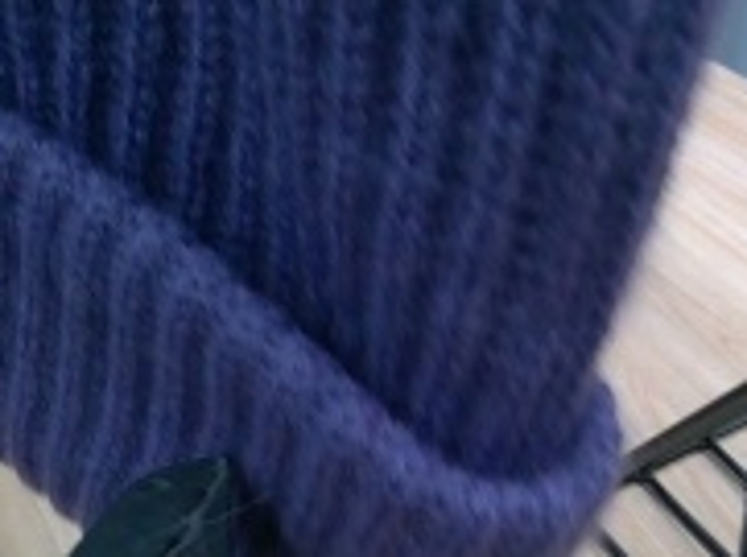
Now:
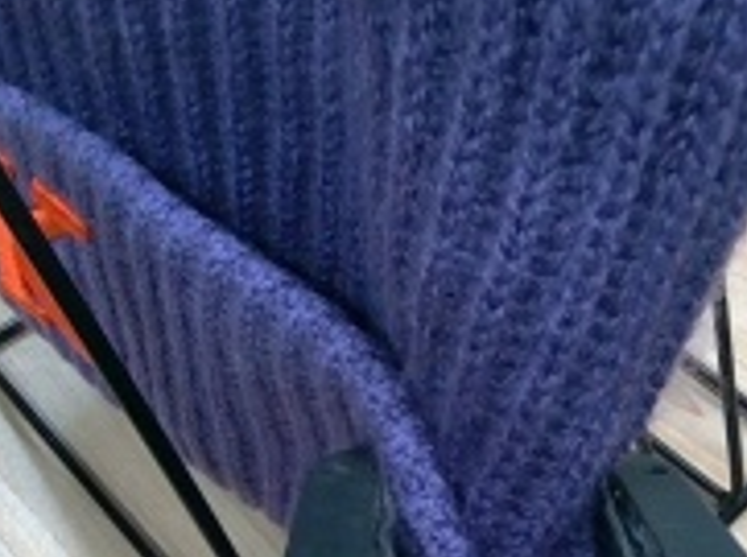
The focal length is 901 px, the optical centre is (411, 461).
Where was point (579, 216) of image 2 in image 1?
moved
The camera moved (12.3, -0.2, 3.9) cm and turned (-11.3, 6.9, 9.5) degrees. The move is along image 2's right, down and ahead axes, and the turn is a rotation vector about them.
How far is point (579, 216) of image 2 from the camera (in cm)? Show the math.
In image 1: it moved, so can't triangulate
Estimated depth ≈ 6.5 cm
